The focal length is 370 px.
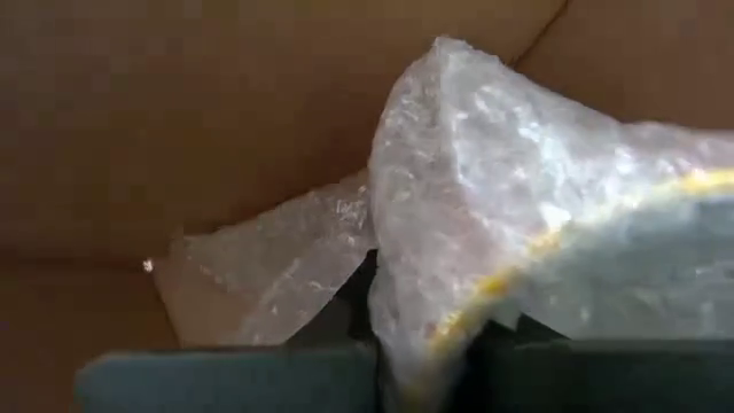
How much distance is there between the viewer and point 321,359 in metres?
0.04

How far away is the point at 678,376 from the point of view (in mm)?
35

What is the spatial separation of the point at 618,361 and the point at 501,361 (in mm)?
16

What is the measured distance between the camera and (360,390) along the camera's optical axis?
0.112 ft

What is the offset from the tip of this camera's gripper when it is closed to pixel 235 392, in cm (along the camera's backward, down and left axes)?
(7.5, -0.1, 2.3)

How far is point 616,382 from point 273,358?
3.2 cm

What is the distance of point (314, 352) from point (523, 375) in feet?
0.08

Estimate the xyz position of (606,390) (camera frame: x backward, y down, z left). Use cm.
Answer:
(-3.5, 1.7, -2.3)

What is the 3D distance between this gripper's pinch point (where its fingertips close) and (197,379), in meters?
0.08

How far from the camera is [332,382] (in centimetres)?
3.5

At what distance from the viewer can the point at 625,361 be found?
0.112 ft

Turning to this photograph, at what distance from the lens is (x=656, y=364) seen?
34 millimetres

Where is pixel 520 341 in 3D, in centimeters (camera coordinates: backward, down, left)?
(-5.6, 2.0, -2.3)

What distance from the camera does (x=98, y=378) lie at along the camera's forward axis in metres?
0.03

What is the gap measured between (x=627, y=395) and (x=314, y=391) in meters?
0.03

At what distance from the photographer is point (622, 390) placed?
35mm

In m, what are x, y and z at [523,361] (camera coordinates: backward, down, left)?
(-0.043, 0.018, -0.018)

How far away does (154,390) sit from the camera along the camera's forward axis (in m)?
0.03
